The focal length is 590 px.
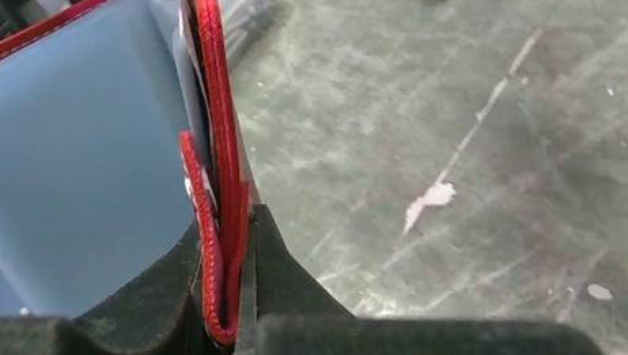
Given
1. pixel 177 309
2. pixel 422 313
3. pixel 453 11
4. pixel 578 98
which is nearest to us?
pixel 177 309

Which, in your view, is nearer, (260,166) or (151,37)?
(151,37)

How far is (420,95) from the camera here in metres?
0.312

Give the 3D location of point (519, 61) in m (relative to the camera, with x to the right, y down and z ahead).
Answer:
(0.095, -0.054, 0.282)

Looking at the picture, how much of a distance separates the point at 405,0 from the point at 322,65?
0.063 m

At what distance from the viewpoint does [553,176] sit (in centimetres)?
26.2

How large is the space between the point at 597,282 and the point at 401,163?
10.5 centimetres

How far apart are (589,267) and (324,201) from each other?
139 mm

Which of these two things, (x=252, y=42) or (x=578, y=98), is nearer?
(x=578, y=98)

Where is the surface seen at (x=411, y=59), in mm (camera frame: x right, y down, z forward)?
(52, -64, 320)

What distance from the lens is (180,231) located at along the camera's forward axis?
124 millimetres

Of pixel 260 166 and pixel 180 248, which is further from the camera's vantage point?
pixel 260 166

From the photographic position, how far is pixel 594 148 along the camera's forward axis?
25.4cm

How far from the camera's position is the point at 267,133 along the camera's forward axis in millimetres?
377

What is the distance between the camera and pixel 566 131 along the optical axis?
0.263 meters

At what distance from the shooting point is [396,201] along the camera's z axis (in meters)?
0.308

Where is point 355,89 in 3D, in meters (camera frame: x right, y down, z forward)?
(0.023, -0.051, 0.340)

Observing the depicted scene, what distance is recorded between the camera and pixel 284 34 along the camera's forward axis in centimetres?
38.8

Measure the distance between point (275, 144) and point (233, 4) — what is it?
0.096 meters

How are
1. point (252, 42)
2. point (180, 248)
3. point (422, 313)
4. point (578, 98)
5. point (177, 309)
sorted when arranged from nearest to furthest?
point (177, 309) → point (180, 248) → point (578, 98) → point (422, 313) → point (252, 42)

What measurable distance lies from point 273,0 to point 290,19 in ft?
0.085

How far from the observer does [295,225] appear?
345 mm
